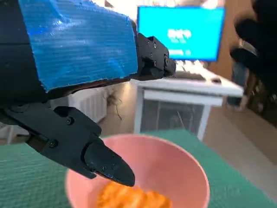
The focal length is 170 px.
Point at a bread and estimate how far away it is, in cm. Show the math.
Location: (129, 198)
Opposite edges: (98, 194), (162, 194)
Apparent span = 162 - 98 = 64 px
True span ~ 9.2 cm
Distance = focal length * true span / apparent span = 170 * 9.2 / 64 = 24.4 cm
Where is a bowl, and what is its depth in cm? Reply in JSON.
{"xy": [181, 168], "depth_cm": 27.7}
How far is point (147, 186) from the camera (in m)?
0.30
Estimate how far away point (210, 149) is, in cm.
48.4
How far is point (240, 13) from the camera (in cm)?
297.8
